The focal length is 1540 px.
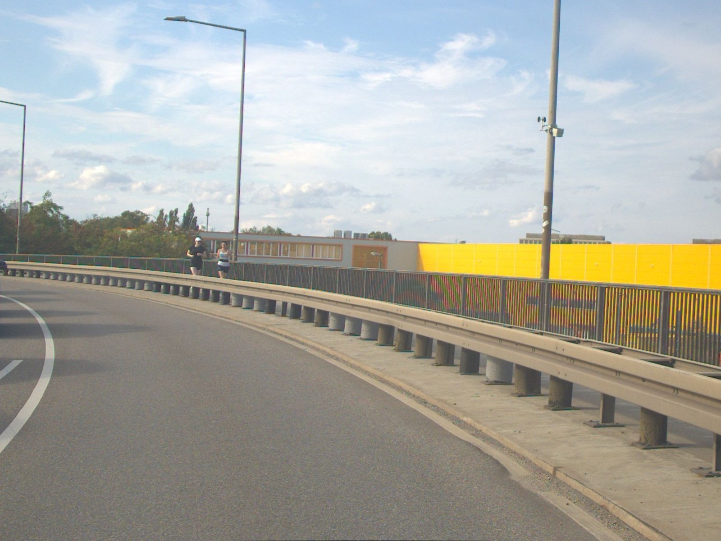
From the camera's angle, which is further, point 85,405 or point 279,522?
point 85,405

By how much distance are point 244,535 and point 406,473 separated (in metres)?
2.64

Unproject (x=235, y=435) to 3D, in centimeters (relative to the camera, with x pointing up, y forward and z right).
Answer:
(-131, 1240, -100)

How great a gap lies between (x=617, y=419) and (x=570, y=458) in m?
1.57

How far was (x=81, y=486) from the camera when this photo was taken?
9738mm

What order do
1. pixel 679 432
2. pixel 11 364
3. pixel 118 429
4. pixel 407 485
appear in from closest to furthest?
pixel 407 485 < pixel 679 432 < pixel 118 429 < pixel 11 364

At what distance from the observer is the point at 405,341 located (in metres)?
22.6

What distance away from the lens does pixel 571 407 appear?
1330 cm

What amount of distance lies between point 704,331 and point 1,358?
29.8ft

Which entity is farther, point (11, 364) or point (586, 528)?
point (11, 364)

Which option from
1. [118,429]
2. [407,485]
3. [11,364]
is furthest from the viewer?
[11,364]

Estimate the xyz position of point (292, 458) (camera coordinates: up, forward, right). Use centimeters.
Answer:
(-134, 1112, -49)

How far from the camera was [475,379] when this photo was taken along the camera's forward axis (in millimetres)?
16760

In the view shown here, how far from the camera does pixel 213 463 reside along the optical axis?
10705 mm

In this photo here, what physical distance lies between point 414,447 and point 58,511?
11.8 ft

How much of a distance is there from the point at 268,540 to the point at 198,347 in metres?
15.0

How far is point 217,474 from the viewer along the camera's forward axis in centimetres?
1018

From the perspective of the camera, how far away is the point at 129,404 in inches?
588

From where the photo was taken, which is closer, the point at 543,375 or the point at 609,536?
the point at 609,536

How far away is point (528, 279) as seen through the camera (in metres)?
25.7

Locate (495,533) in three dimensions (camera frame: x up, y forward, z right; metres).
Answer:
(-1.40, 8.28, 0.72)

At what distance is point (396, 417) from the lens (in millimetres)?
13715

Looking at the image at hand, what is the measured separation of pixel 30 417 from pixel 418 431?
11.6 ft
